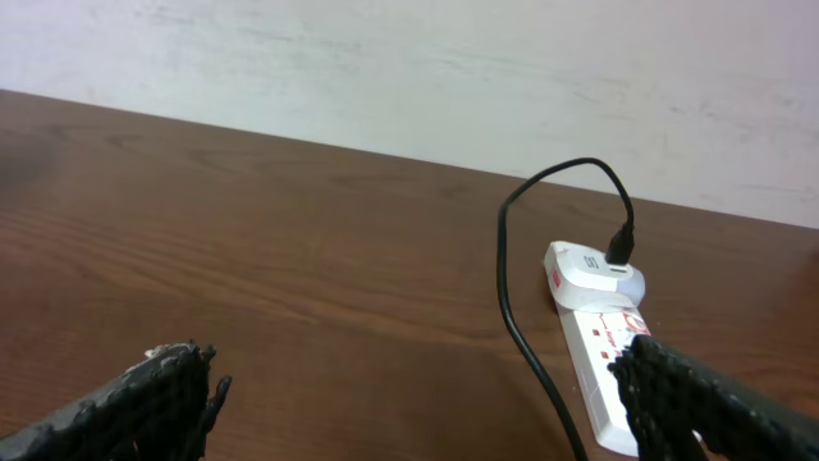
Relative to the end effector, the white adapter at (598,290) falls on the right.
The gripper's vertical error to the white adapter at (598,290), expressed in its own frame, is 10.8 cm down.
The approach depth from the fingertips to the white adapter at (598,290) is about 20.6 cm.
